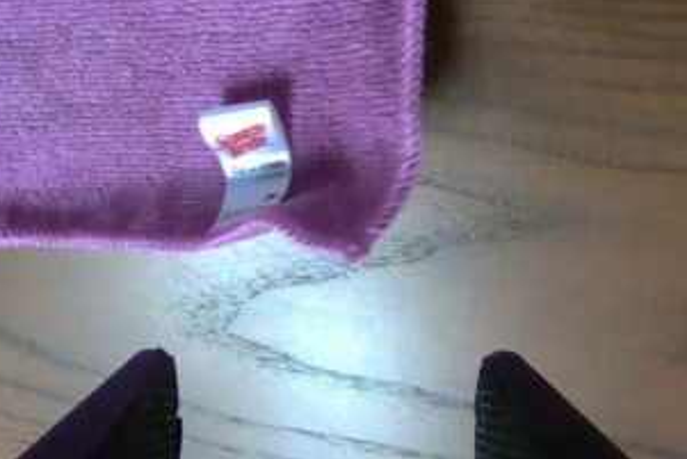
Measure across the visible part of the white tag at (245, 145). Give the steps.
Physical size ≈ 2.9 cm
Opposite edges: (239, 103), (257, 213)
Apparent size = √((257 - 239)² + (213 - 103)²) = 111 px
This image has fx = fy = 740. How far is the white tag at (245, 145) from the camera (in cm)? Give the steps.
Distance from the camera = focal length · physical size / apparent size = 740 · 2.9 / 111 = 19.3 cm
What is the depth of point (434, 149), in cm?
19.4
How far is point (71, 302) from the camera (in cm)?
23.1
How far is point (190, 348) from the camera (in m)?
0.226
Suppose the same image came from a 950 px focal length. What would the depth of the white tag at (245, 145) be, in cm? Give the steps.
Distance from the camera = focal length · physical size / apparent size = 950 · 2.9 / 111 = 24.8 cm
